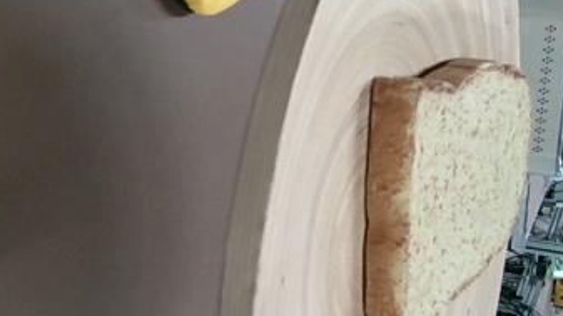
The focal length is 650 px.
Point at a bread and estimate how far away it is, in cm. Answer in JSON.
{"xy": [448, 127], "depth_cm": 25.5}
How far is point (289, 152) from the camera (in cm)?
13.3
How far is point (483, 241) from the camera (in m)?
0.31
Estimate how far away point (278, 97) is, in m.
0.13
